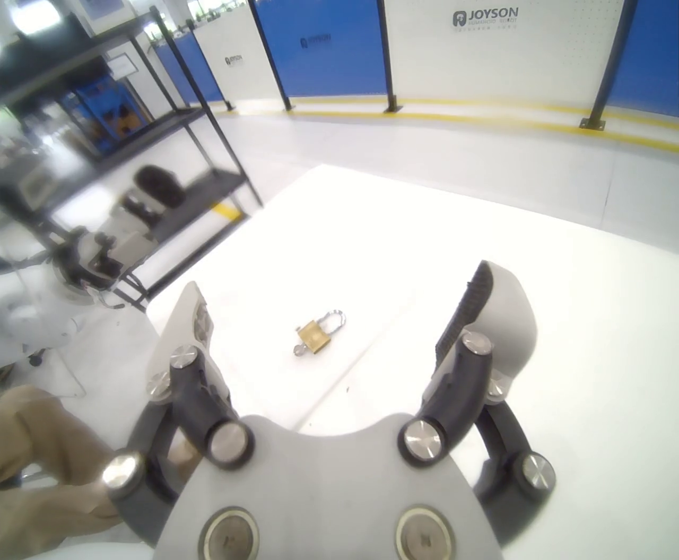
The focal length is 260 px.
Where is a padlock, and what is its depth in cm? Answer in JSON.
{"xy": [314, 339], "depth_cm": 38.9}
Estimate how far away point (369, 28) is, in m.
1.898
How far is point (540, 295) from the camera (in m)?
0.346
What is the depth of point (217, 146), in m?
2.704
